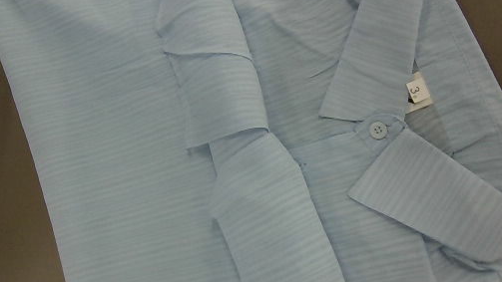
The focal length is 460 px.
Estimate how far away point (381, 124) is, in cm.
33.2
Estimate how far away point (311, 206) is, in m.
0.327
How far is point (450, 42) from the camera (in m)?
0.319
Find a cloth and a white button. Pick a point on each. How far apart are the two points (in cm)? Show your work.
Cloth: pixel (210, 59), depth ≈ 36.9 cm
White button: pixel (378, 131), depth ≈ 33.2 cm
Offset across the image ≈ 13.5 cm
Depth offset = 36.9 - 33.2 = 3.7 cm
Total distance = √(offset across the image² + depth offset²) = √(13.5² + 3.7²) = 14.0 cm
